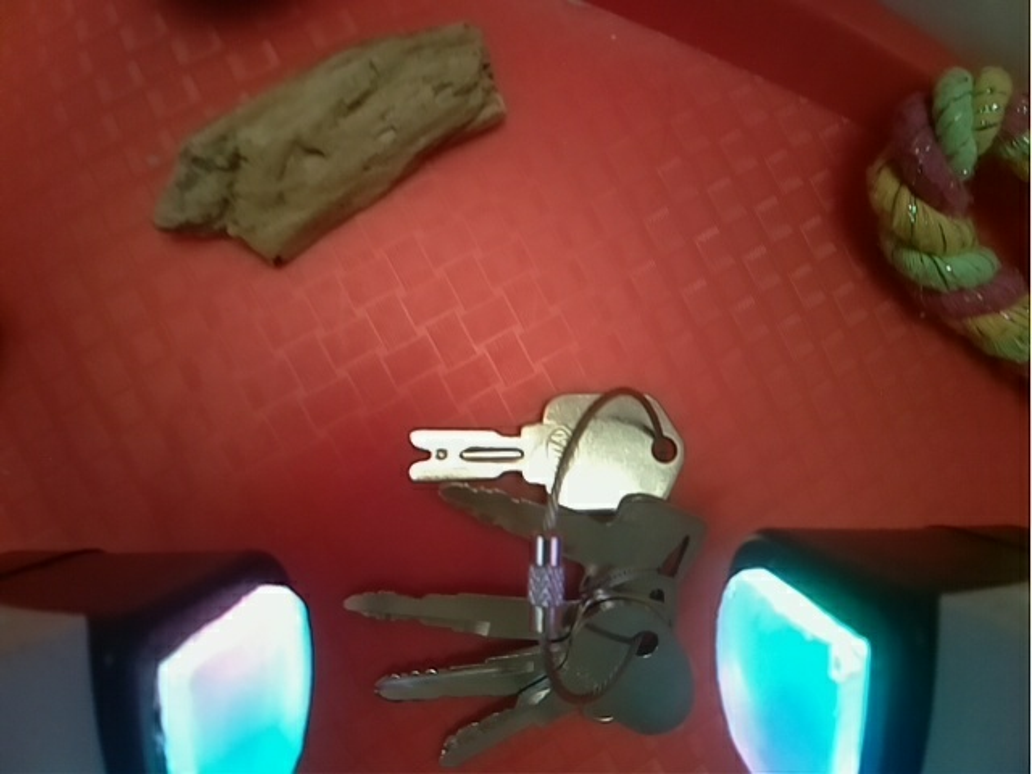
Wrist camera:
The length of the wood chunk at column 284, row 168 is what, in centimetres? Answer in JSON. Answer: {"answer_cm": 6.1}
